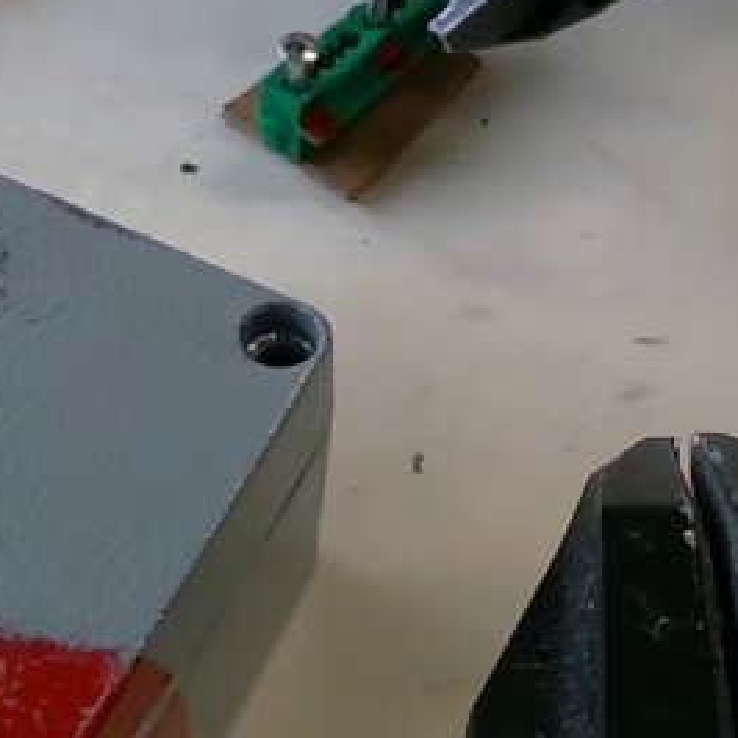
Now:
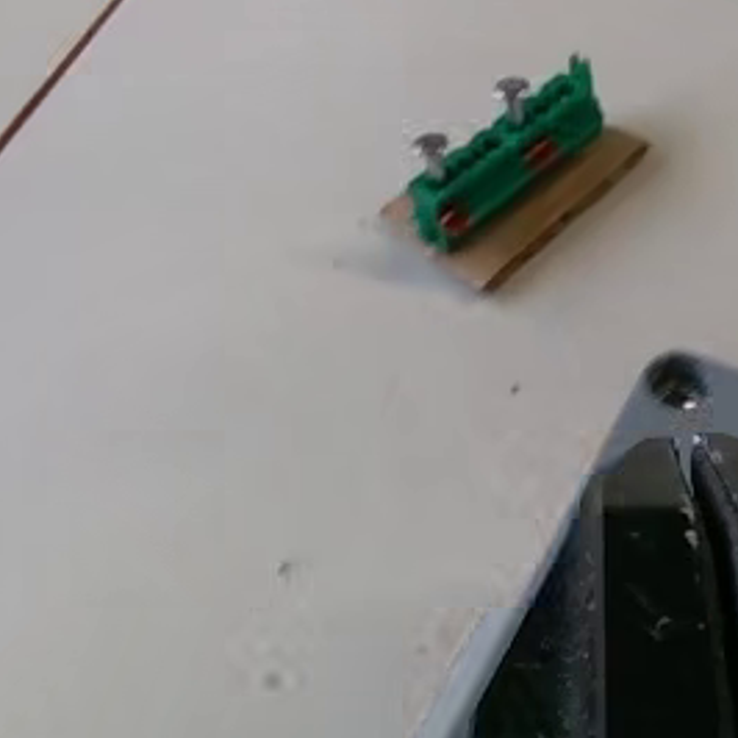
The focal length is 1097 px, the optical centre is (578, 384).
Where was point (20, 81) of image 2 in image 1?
out of view
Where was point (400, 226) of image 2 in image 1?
out of view
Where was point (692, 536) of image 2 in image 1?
on the gripper
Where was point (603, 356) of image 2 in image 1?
out of view
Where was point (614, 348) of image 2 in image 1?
out of view
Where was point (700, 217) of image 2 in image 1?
[50, 19]
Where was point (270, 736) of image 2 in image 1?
out of view
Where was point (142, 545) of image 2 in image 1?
out of view
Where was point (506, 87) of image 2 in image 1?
out of view
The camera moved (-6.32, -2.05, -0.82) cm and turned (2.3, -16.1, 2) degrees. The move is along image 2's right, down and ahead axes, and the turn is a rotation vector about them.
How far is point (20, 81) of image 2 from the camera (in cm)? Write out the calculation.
Same point in image 1: out of view, so can't triangulate
Estimated depth ≈ 24.8 cm
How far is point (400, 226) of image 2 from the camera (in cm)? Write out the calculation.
Same point in image 1: out of view, so can't triangulate
Estimated depth ≈ 21.9 cm
